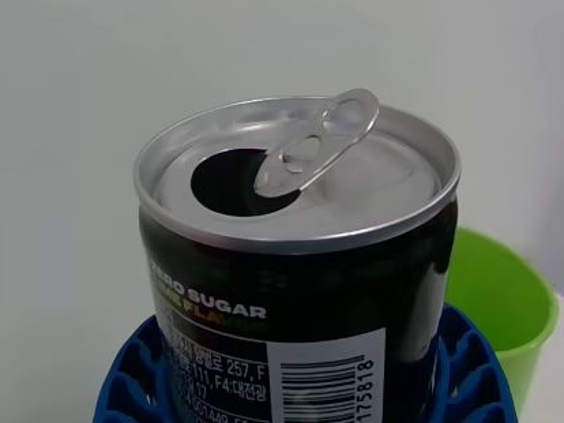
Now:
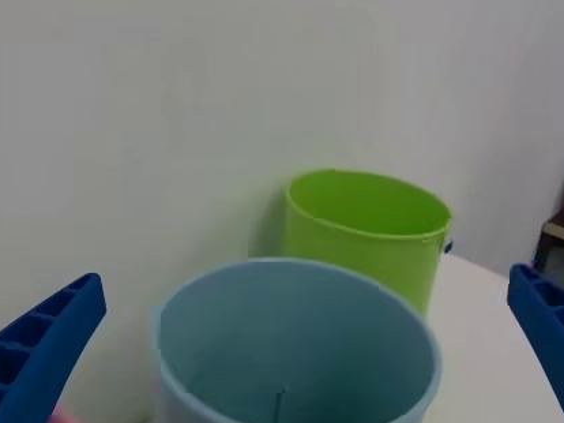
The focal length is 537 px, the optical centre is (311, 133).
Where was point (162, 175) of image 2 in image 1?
[101, 283]
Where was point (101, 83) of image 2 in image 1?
out of view
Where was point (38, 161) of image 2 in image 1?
out of view
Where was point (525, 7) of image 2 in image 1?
out of view
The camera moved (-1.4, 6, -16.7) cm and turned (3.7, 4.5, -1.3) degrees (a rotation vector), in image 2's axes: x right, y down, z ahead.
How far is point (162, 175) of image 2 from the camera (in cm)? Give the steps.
Match in image 1: (101, 283)
Lens distortion: small
With the camera's turn undone = (101, 283) rotated by (-3.7, -4.5, 1.3) degrees = (42, 322)
Shift in y = 322 − 175 = 147 px
Pixels from centre = 322 − 133 = 189 px
Depth = (focal length × move down − pixels from centre × move ahead) / shift = (537 × 6 − 189 × (-16.7)) / 147 = (3222 − (-3156.3)) / 147 = 6378.3 / 147 = 43.4 cm
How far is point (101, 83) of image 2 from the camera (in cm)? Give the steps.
Match in image 1: out of view, so can't triangulate
Depth by eye ≈ 37.2 cm
